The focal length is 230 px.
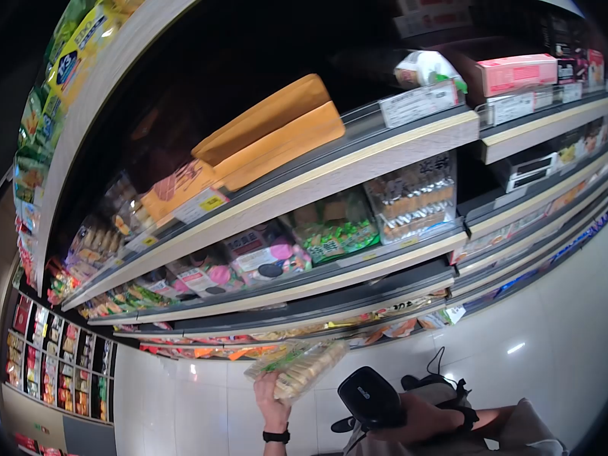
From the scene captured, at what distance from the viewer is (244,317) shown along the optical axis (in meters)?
0.83

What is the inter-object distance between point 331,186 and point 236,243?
26.6cm

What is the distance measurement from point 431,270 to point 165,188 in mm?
718

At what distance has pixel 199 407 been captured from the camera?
1.53 metres

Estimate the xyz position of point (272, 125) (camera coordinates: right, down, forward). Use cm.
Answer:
(-3.6, -12.0, 25.3)

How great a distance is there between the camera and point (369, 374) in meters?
0.27

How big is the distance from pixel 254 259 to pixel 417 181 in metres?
0.34

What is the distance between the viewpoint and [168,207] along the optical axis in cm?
33.6

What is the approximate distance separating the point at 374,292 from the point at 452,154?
51.6cm

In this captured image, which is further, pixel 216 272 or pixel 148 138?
pixel 216 272

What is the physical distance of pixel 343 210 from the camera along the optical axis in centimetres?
40.4

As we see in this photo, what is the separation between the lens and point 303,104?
23.4cm

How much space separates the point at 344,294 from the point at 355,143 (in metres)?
0.58

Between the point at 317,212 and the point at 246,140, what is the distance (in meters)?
0.18

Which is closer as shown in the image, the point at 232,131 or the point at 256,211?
the point at 232,131

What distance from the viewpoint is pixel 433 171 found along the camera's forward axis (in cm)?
31.1

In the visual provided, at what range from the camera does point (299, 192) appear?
0.885ft

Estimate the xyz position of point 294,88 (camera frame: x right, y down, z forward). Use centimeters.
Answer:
(-0.9, -14.6, 21.3)

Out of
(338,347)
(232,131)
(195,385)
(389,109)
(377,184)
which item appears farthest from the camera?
(195,385)

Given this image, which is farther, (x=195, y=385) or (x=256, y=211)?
(x=195, y=385)

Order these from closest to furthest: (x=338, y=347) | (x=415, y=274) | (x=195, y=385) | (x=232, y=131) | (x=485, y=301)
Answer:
(x=232, y=131) → (x=338, y=347) → (x=415, y=274) → (x=485, y=301) → (x=195, y=385)

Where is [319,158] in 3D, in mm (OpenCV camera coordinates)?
(19, -83, 270)

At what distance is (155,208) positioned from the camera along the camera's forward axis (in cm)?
34.0
